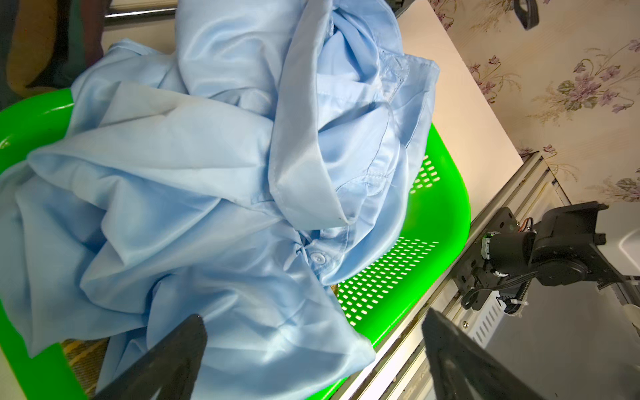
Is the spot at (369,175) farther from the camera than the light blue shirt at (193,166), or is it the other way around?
The spot at (369,175) is more distant.
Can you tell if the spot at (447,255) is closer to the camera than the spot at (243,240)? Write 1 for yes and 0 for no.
0
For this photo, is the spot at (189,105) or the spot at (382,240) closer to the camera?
That's the spot at (189,105).
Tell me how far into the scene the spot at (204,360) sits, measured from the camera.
11.8 cm.
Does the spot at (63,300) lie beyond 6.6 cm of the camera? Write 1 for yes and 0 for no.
1
